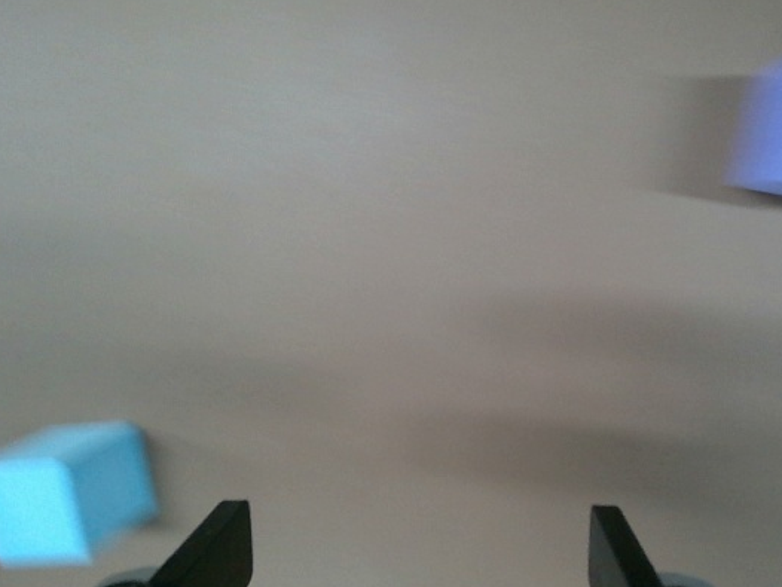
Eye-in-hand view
**Question:** If I wanted my jaws lined up with the blue block at pixel [64, 489], how far would I slide sideways (millimetres)? Use signs: + is right.
**Answer:** -215

**Question:** How far forward is the blue block at pixel [64, 489], measured from the fingertips along where the gripper points (millimetres)?
**Answer:** 157

